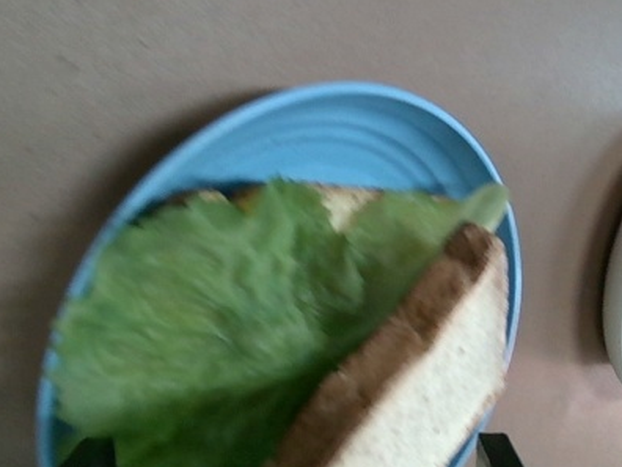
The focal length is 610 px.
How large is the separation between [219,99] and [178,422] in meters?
0.099

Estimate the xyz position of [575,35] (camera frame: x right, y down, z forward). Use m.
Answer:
(0.132, -0.099, 0.295)

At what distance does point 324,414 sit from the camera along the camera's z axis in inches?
6.90

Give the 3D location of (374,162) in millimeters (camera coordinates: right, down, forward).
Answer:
(24, -27, 227)

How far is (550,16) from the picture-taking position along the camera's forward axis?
0.922 ft

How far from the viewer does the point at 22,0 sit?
16.0 centimetres

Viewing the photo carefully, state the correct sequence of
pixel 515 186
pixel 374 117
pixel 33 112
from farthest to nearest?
pixel 515 186
pixel 374 117
pixel 33 112

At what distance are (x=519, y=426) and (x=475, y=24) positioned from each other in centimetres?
22.8

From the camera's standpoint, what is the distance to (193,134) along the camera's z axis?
0.196m

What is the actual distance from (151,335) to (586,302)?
28.5 centimetres

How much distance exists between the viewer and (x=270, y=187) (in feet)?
0.623

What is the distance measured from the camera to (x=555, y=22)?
0.284 m

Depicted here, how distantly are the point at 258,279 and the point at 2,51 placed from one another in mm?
91

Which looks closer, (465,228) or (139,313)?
(139,313)

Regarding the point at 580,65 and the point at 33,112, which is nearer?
the point at 33,112

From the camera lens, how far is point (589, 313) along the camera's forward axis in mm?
367

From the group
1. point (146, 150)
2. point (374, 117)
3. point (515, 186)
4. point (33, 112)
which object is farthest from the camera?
point (515, 186)

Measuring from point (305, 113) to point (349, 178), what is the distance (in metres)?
0.039

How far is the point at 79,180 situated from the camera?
0.587 ft

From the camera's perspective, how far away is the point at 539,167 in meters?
0.303

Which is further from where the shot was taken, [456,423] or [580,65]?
[580,65]

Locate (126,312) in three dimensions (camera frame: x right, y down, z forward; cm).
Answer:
(-5.0, 2.1, 16.8)

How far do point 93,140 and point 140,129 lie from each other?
1.4cm
